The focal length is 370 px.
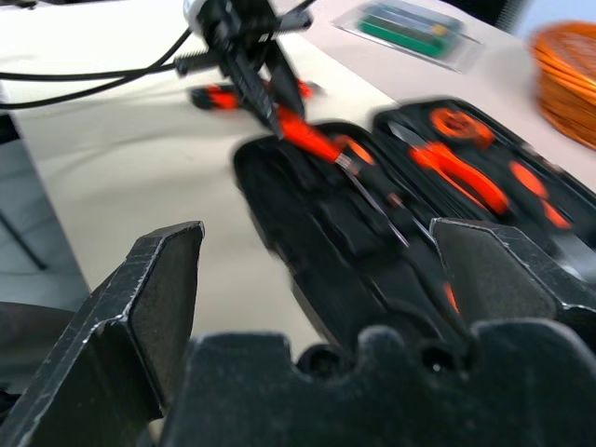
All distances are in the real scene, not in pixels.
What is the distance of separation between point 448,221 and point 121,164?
0.317 metres

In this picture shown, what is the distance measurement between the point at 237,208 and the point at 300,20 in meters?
0.193

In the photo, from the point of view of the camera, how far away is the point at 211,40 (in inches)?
12.58

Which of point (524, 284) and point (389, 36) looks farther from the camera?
point (389, 36)

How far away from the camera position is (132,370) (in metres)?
0.061

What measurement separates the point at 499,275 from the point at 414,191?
263 millimetres

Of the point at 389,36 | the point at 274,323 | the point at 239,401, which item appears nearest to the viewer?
the point at 239,401

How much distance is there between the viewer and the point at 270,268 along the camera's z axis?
0.279 metres

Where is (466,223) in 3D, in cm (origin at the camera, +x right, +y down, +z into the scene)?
(4.1, 0.0, 8.7)

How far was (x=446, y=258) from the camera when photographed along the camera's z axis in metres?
0.096

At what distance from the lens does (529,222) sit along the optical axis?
31.0 cm

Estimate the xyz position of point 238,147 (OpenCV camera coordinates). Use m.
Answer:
(-0.048, -0.068, 0.330)

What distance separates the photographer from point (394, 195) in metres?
0.318

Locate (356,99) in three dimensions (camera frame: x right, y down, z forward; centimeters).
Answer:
(8.1, -15.7, 46.4)

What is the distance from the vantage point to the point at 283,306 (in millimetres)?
260

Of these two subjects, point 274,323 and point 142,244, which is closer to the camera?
point 142,244

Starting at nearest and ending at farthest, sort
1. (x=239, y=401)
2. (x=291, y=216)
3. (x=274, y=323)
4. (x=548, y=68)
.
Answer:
(x=239, y=401) < (x=274, y=323) < (x=291, y=216) < (x=548, y=68)

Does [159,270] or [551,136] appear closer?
[159,270]

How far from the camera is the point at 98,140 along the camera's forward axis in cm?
35.5

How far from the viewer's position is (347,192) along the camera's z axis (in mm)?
320

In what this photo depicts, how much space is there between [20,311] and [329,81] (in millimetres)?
454

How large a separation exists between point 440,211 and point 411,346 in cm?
28.1

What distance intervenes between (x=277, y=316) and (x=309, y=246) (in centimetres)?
5.8
